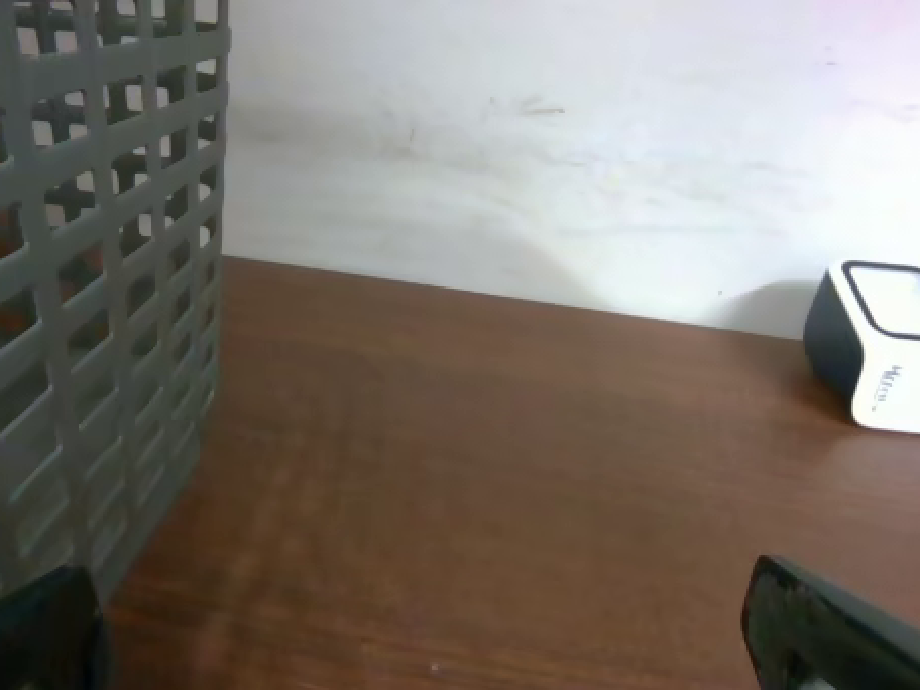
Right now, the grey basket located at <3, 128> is fifteen centimetres from the gripper tips.
